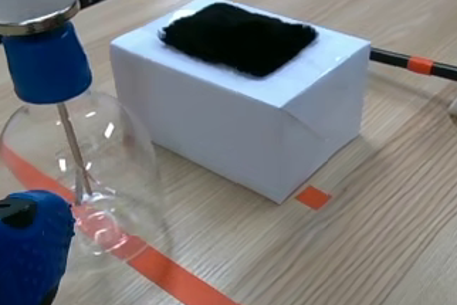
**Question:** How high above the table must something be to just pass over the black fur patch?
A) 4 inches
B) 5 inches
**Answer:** A

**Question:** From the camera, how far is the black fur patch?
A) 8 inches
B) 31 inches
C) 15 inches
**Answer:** C

